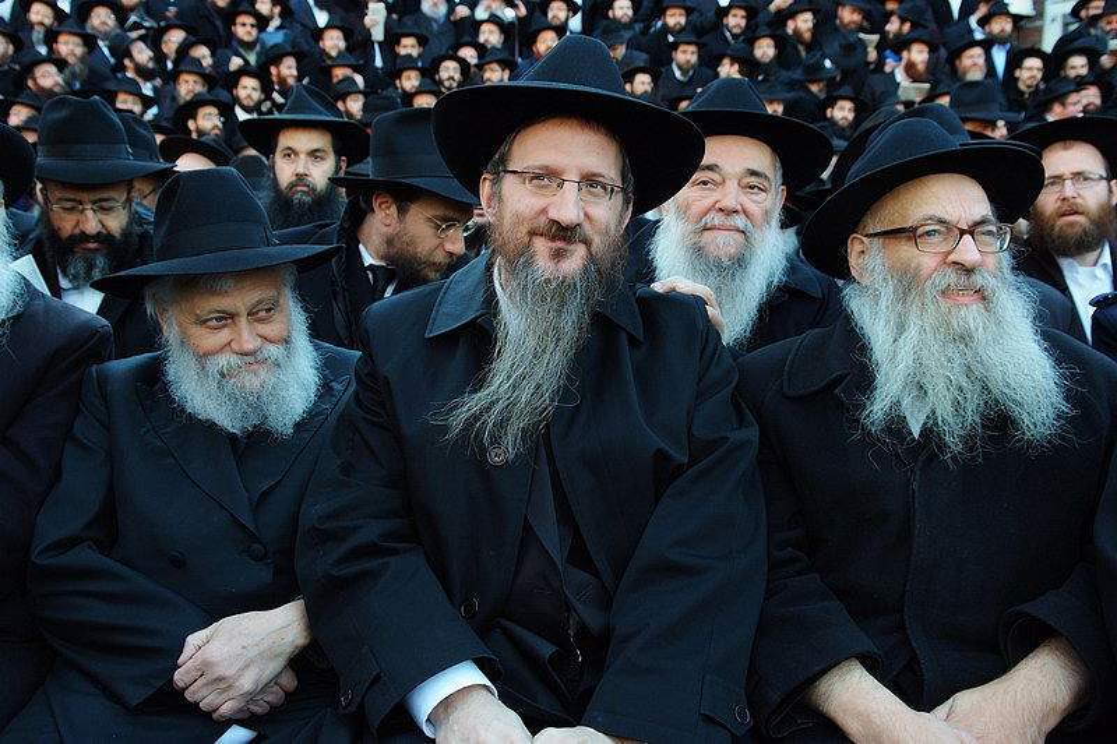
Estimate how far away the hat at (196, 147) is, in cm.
450.0
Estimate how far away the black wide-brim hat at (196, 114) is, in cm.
560.0
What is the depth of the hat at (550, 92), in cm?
135.2
